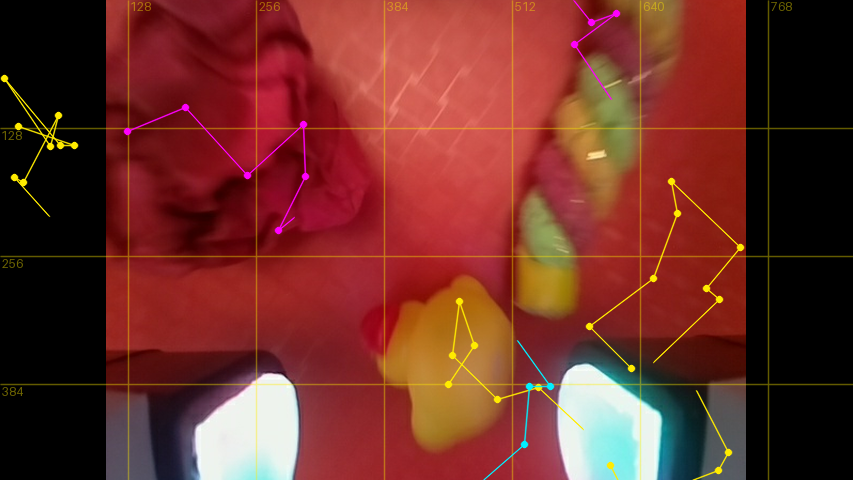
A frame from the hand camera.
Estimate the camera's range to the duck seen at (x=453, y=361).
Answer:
64 mm
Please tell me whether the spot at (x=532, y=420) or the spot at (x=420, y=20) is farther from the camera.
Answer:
the spot at (x=532, y=420)
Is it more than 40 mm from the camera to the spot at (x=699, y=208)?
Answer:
yes
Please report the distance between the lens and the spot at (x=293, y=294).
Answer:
86 mm
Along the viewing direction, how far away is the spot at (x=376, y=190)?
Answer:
83 mm
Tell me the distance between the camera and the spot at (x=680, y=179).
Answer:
88 mm
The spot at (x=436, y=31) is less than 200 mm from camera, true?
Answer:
yes
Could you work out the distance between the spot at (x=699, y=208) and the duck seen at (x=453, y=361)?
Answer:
78 mm
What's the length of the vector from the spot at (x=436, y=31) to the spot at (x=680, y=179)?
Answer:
70 mm
